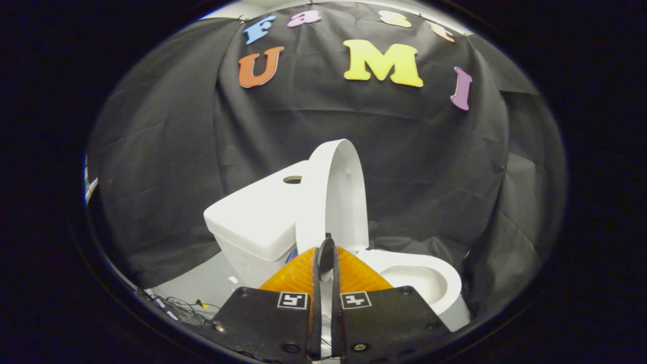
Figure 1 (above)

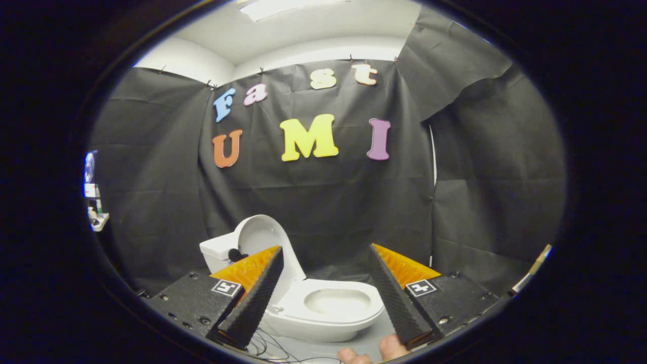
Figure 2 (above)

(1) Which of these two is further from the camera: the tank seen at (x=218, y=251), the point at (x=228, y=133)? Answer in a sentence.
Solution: The point at (x=228, y=133) sits farther back.
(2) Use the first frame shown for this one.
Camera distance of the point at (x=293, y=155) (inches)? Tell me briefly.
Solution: Estimated at 36.1 inches.
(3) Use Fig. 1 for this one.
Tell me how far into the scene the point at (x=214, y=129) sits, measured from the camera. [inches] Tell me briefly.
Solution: 30.6 inches, roughly.
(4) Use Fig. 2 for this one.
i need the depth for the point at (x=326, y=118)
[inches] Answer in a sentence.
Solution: The depth is 39.2 inches.
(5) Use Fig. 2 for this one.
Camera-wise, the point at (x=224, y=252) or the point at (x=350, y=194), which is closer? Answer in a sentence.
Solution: Pretty sure it's the point at (x=224, y=252).
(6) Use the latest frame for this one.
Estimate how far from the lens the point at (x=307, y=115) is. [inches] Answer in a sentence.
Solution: I'd estimate 39.6 inches.
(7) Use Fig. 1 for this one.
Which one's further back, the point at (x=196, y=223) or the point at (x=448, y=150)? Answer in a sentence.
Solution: The point at (x=196, y=223) is farther.
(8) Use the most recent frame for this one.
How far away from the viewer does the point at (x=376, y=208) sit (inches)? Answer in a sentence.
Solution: The camera is 41.1 inches from the point at (x=376, y=208).
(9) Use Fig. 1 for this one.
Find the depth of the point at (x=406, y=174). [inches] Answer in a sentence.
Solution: The depth is 32.4 inches.
